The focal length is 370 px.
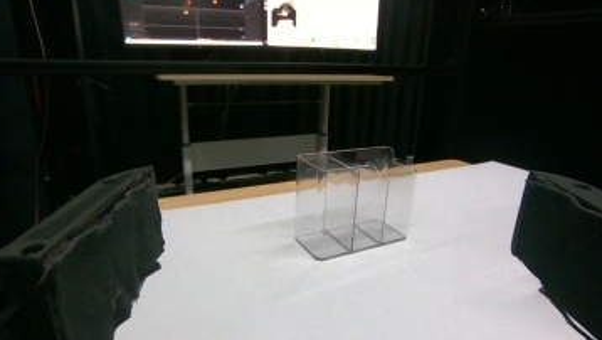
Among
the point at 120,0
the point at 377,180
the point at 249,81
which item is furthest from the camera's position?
the point at 120,0

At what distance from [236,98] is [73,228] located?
2.08m

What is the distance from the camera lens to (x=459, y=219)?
1.649 ft

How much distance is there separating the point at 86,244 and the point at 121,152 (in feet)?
7.40

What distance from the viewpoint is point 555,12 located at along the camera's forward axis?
1.25 m

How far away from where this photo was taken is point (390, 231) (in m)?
0.42

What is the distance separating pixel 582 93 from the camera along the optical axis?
3.993 feet

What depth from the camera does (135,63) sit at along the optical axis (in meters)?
1.08

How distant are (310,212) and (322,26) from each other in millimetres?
1570

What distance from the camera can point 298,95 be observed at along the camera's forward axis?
2.21 m

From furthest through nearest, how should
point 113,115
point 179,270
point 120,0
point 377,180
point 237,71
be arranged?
point 113,115, point 120,0, point 237,71, point 377,180, point 179,270

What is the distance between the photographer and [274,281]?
1.140 feet

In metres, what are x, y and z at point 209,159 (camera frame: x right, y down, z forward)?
(-0.469, -0.056, 1.870)

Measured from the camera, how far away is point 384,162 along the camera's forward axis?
451mm

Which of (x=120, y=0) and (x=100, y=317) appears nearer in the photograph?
(x=100, y=317)

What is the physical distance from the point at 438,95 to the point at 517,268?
4.494 ft

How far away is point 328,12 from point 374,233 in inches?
62.37

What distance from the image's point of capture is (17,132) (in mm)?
1255

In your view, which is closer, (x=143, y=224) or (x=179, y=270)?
(x=143, y=224)

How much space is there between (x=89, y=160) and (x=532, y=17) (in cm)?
206.6

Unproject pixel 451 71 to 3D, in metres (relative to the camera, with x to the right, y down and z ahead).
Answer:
(0.657, -0.429, 1.580)

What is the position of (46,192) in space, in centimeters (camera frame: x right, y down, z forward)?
(-100.2, 9.0, 142.3)

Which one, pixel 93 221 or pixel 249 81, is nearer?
pixel 93 221
